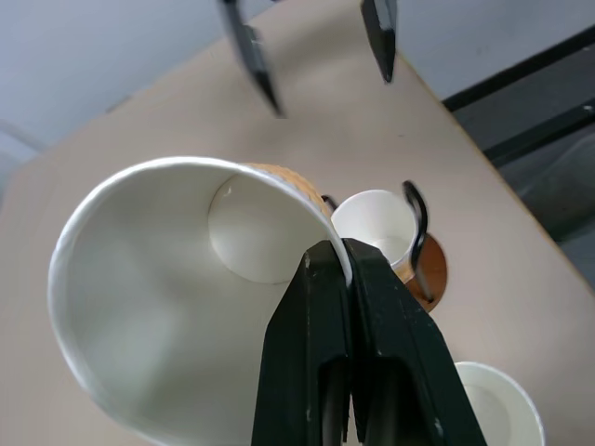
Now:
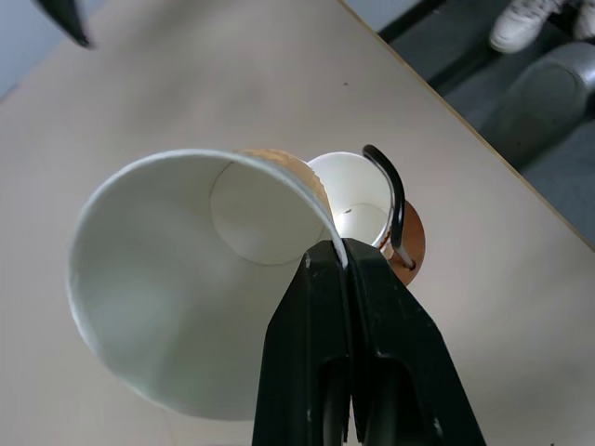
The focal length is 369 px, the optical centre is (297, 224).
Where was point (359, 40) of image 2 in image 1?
[417, 96]
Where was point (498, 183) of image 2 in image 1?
[526, 237]
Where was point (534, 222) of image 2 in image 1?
[556, 277]
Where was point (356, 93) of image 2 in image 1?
[407, 140]
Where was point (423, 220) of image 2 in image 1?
[449, 259]
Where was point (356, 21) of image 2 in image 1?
[417, 81]
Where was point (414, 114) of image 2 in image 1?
[456, 165]
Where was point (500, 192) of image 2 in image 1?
[527, 245]
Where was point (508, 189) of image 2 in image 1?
[535, 243]
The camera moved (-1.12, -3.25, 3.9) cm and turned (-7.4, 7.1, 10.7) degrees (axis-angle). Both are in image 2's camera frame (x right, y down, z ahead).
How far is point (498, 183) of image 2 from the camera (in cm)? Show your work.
In image 1: (526, 237)
Lens distortion: small
Corrected for the turn = (526, 237) rotated by (7.4, -7.1, -10.7) degrees = (463, 154)
Parallax in x = 463 - 498 = -35 px
Pixels from centre = 463 - 297 = 166 px
Depth = (focal length * move right - pixels from centre * move ahead) / parallax = (369 * (-1.12) - 166 * 3.9) / (-35) = (-413.28 - 647.4) / (-35) = -1060.68 / (-35) = 30.3 cm
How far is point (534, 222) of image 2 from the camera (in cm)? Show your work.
In image 1: (556, 277)
Lens distortion: small
Corrected for the turn = (556, 277) rotated by (7.4, -7.1, -10.7) degrees = (493, 186)
Parallax in x = 493 - 534 = -41 px
Pixels from centre = 493 - 297 = 196 px
Depth = (focal length * move right - pixels from centre * move ahead) / parallax = (369 * (-1.12) - 196 * 3.9) / (-41) = (-413.28 - 764.4) / (-41) = -1177.68 / (-41) = 28.7 cm
